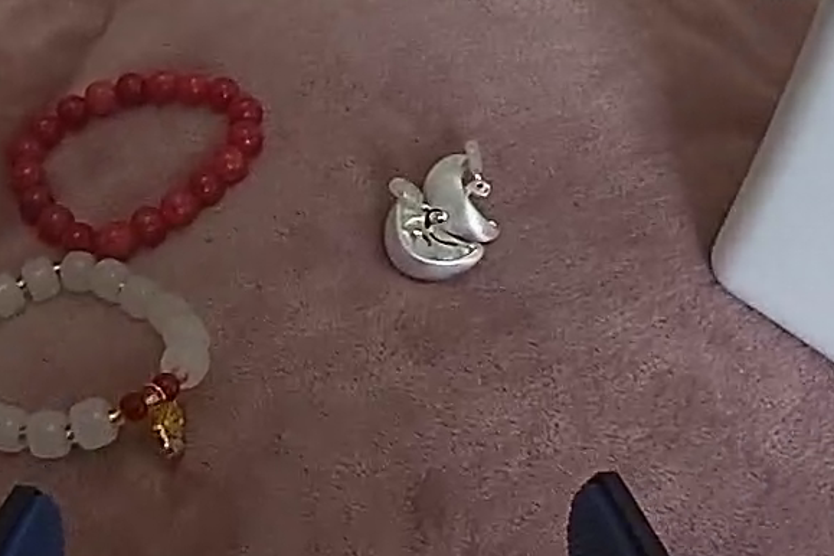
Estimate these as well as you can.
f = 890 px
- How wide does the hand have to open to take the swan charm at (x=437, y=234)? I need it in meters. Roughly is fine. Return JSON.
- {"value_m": 0.03}
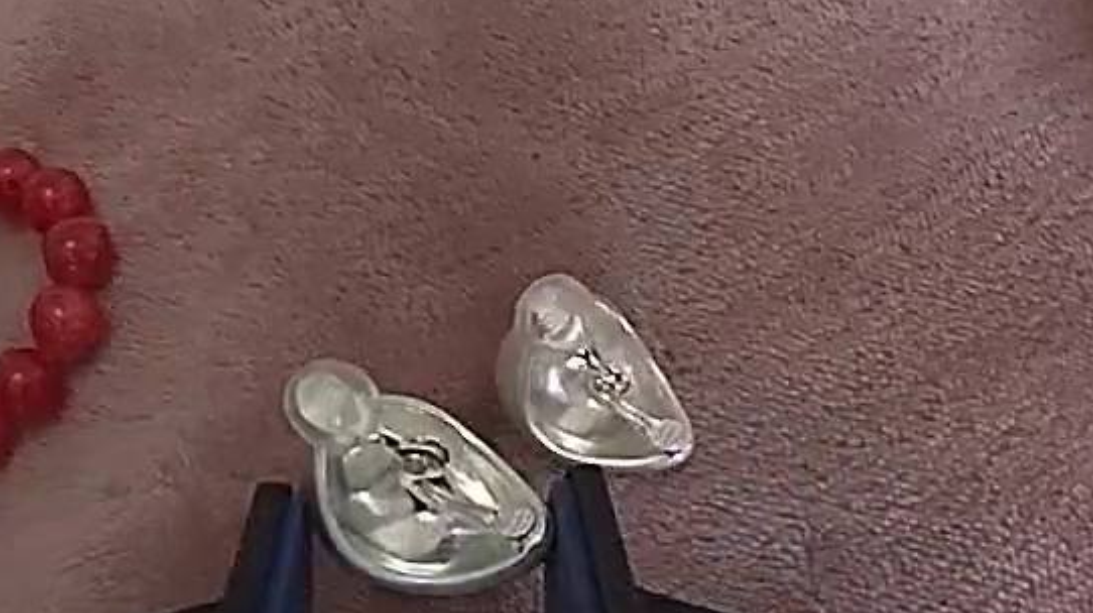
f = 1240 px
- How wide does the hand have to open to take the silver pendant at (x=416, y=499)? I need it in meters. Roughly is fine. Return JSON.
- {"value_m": 0.02}
